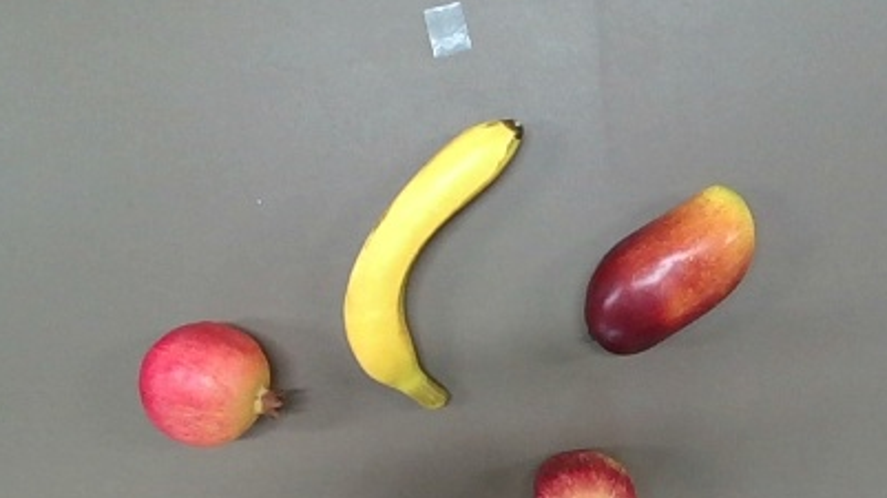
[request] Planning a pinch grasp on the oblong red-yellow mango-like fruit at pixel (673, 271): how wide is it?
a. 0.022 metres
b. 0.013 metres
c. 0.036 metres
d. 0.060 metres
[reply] d
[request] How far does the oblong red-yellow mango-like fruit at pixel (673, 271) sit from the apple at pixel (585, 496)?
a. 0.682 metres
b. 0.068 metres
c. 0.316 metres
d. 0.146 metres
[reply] d
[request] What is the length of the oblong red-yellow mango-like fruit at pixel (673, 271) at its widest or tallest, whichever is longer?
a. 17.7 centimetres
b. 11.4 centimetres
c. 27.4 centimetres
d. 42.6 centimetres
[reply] b
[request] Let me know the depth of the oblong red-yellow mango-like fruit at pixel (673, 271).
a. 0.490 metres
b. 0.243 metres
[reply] a
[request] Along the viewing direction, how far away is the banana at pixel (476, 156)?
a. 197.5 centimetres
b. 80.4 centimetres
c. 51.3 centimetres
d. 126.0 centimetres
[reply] c
